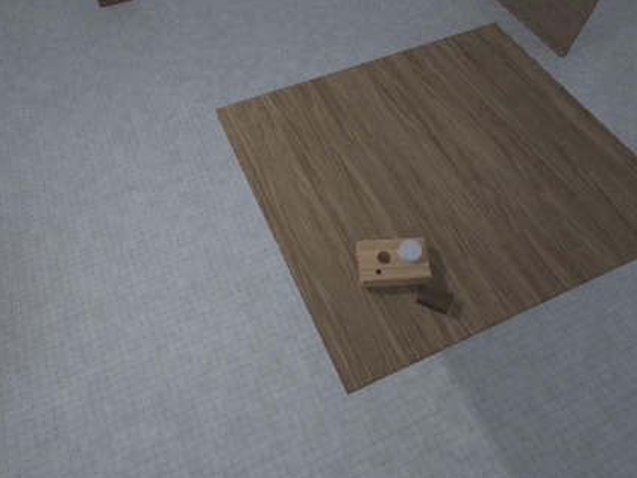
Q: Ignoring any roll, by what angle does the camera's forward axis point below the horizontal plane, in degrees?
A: 59
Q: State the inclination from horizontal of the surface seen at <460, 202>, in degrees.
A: 0
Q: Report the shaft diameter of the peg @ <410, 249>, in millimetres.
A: 45
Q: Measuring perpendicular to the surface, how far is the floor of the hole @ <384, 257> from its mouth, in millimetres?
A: 20
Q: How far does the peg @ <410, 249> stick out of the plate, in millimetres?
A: 13
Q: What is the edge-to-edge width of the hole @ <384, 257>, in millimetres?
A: 29
